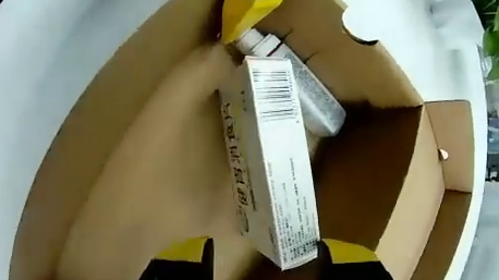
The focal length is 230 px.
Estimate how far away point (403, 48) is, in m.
0.29
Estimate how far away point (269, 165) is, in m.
0.11
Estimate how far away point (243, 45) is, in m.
0.16
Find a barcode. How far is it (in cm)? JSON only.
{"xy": [275, 95], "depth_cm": 11.6}
